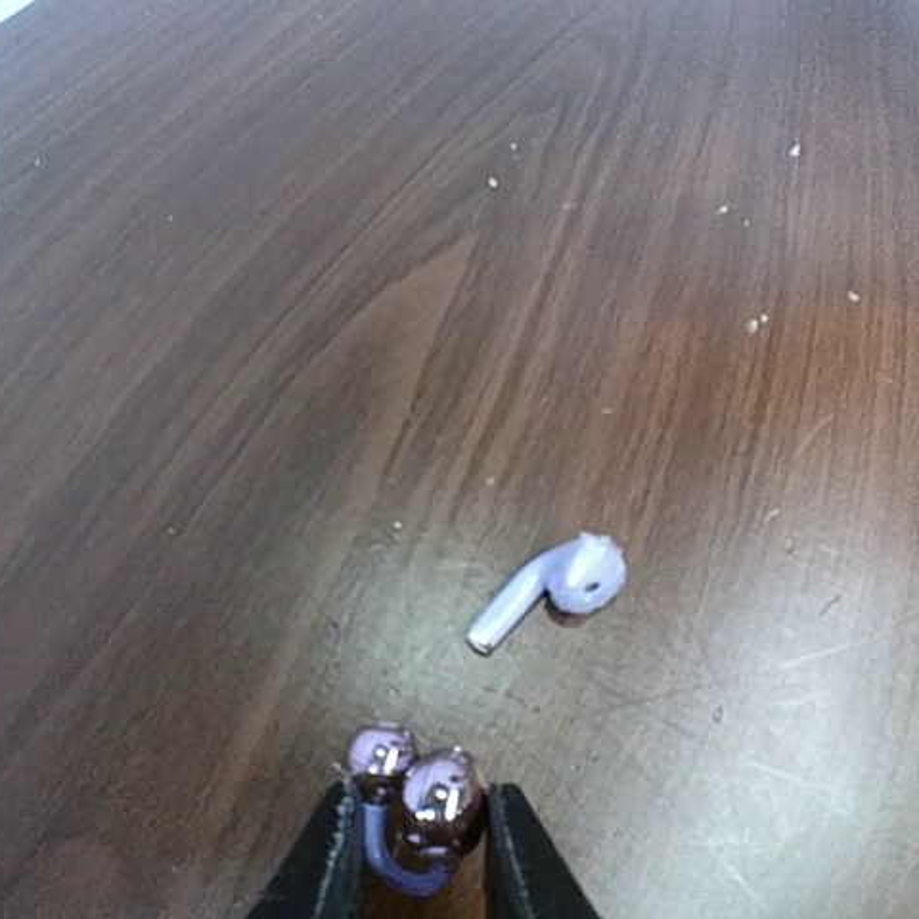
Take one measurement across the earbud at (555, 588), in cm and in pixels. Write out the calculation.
True size ≈ 3.4 cm
Edge pixels: (468, 634), (621, 555)
Size in pixels = √((621 - 468)² + (634 - 555)²) = 172 px
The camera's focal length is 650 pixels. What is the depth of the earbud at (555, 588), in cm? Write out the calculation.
Distance = focal length × true size / size in pixels = 650 × 3.4 / 172 = 12.8 cm
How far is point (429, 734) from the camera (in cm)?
11.9
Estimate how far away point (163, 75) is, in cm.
24.0
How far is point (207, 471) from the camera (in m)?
0.147
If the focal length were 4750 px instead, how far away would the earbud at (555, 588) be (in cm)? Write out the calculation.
Distance = focal length × true size / size in pixels = 4750 × 3.4 / 172 = 93.9 cm
